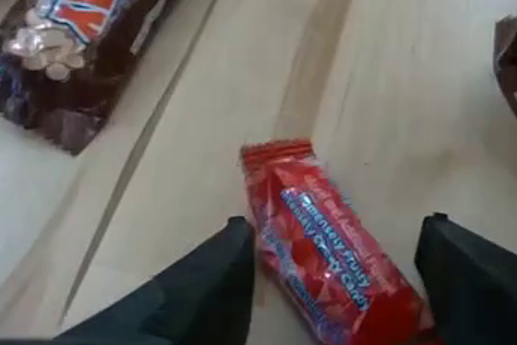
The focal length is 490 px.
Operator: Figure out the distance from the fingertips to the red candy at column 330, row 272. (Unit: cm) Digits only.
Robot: 1.5
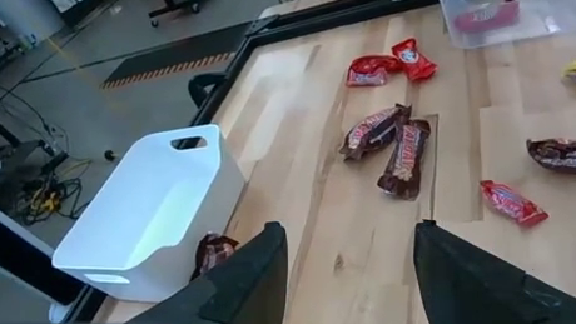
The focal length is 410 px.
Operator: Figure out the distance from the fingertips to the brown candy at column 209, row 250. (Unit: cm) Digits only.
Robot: 32.3
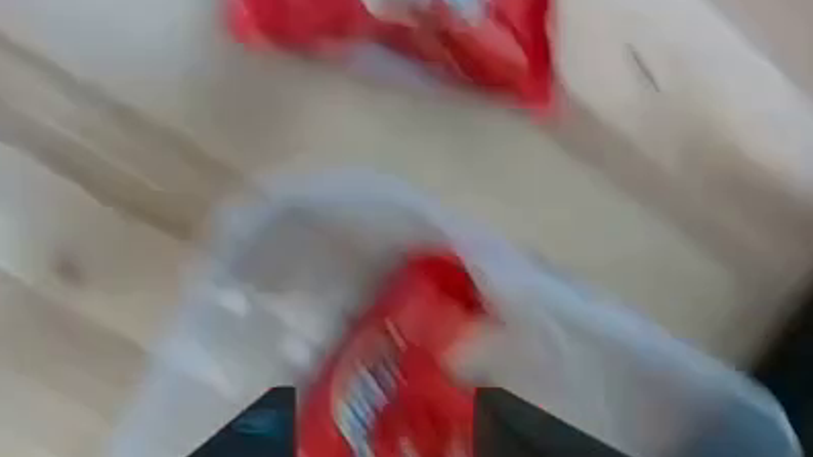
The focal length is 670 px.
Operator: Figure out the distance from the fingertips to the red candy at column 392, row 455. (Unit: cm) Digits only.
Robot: 8.3
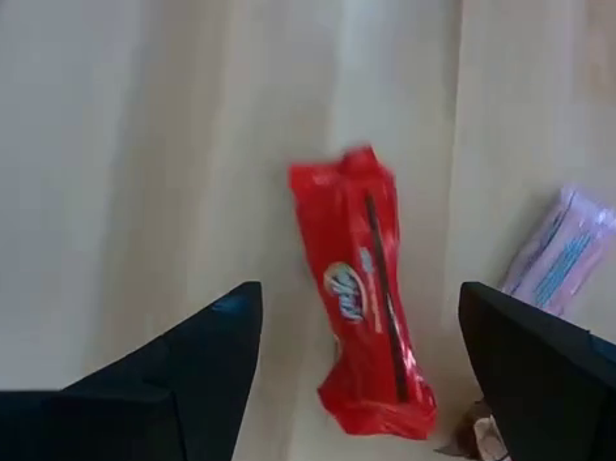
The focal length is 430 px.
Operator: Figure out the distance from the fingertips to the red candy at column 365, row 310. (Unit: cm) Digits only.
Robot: 1.3
